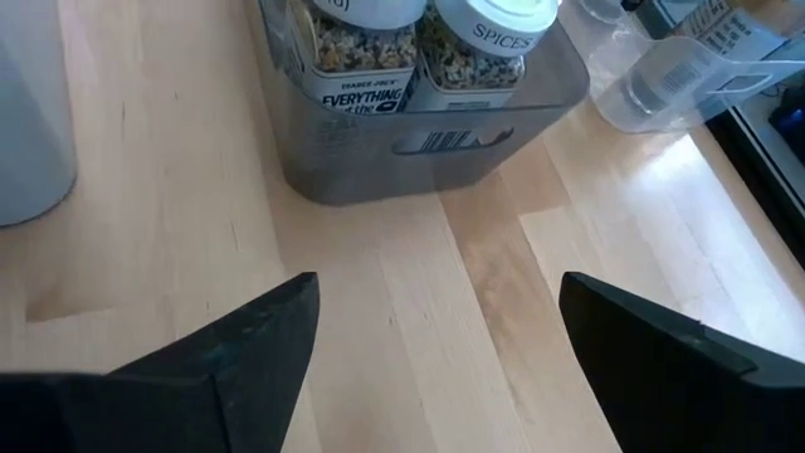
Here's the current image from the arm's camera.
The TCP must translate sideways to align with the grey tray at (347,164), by 3.3cm left.
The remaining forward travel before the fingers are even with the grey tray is 7.8cm.
